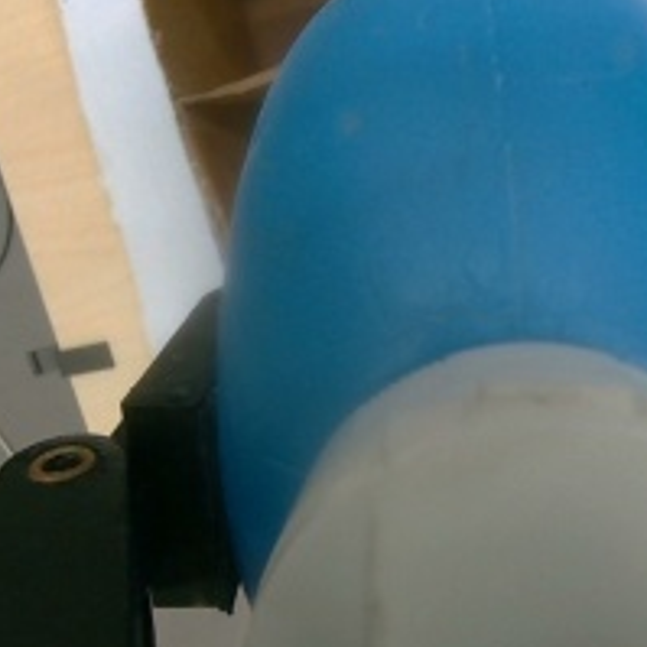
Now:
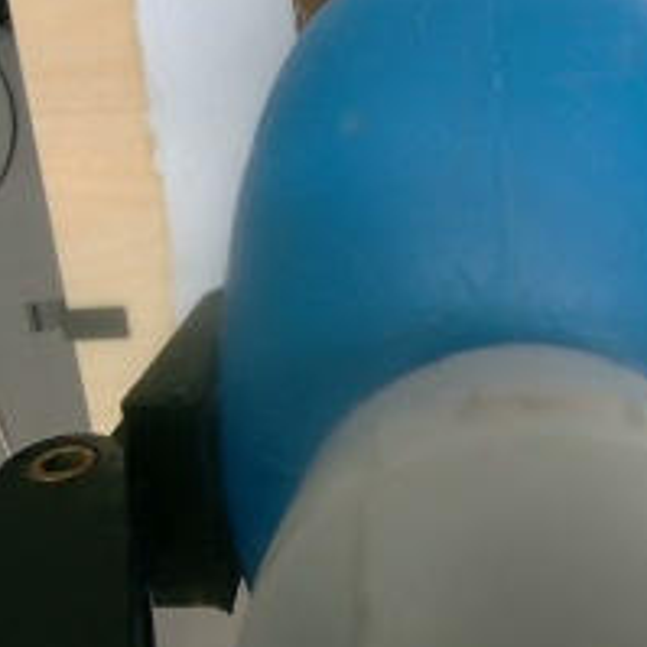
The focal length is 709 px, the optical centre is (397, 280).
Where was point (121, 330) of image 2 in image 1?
[107, 361]
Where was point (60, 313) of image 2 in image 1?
[55, 356]
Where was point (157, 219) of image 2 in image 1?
[123, 263]
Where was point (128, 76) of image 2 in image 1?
[81, 148]
